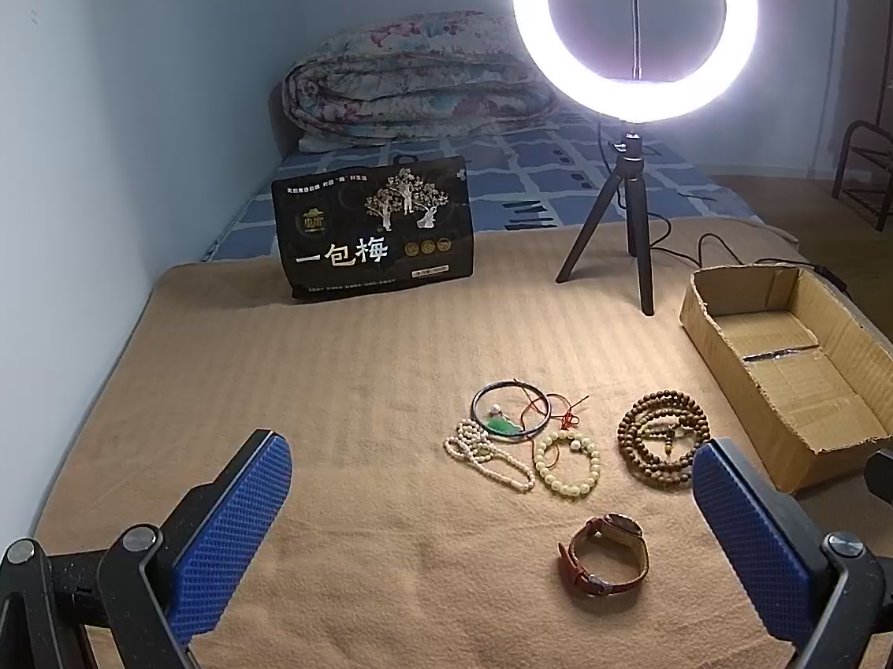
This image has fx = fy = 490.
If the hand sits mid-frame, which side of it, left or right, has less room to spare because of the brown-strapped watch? right
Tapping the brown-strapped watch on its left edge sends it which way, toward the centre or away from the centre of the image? away from the centre
